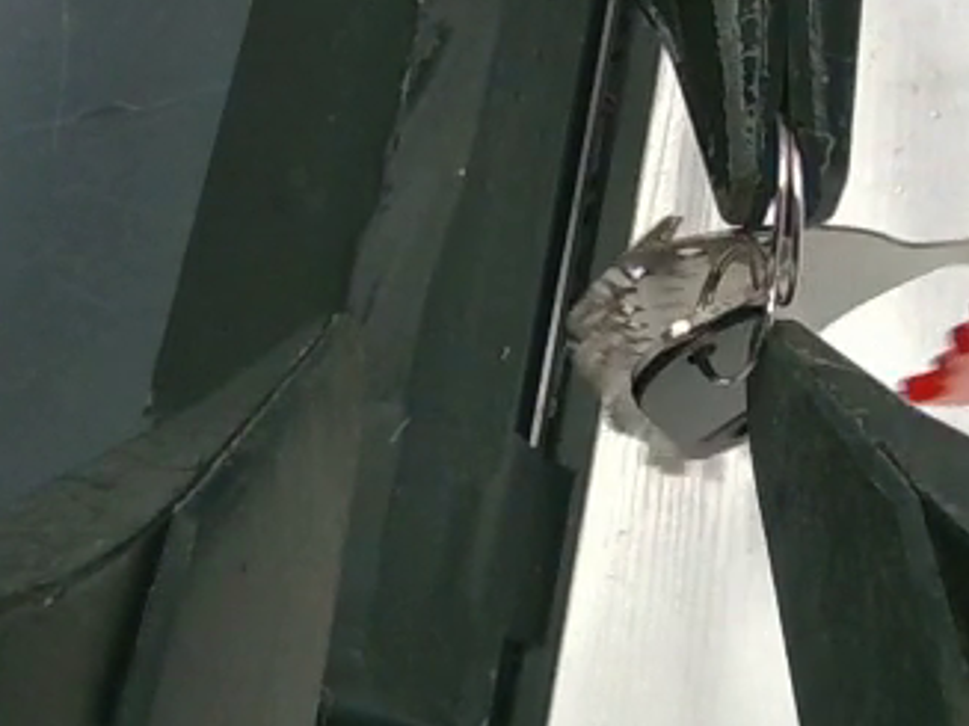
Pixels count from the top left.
how far left or right do the fingers have to go to be in line with the dark-tagged key at [691, 377]
I need it in millimeters. Answer in a sentence.
Answer: Centering the tool tip on the dark-tagged key at [691, 377] calls for a sideways translation of 19 millimeters to the right.
